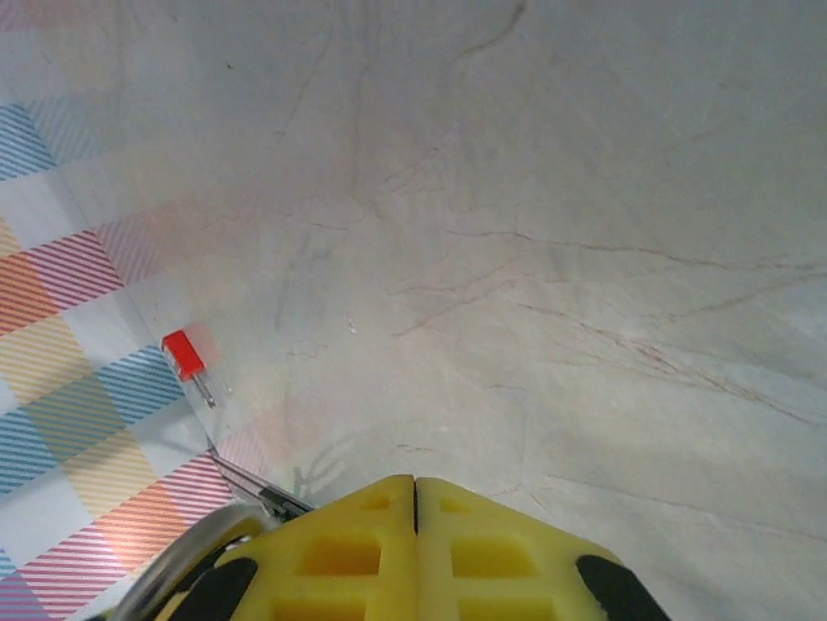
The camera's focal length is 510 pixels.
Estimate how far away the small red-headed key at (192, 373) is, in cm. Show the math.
Physical size ≈ 8.9 cm
Edge pixels: (169, 334), (213, 407)
Size in the image = √((213 - 169)² + (407 - 334)²) = 85 px
Distance = focal length · physical size / size in the image = 510 · 8.9 / 85 = 53.4 cm
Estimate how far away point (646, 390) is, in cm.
14.0
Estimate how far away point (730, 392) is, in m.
0.123
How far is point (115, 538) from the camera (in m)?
0.670
